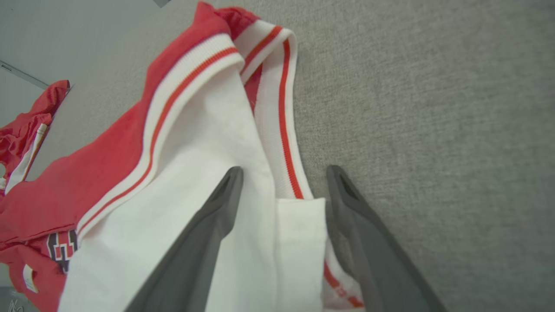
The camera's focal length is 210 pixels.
point x=263, y=264–the garment at x=194, y=143 distance (mm): 68
the garment at x=194, y=143 z-depth (mm): 111
point x=449, y=172 camera range (mm): 75
distance between point x=220, y=197 and point x=244, y=47 (mm): 75
point x=244, y=47 depth (from camera) (mm): 107
point x=141, y=167 z distance from camera (mm): 127
nearest pick (point x=263, y=264, point x=289, y=104): point x=263, y=264
point x=220, y=197 depth (mm): 82
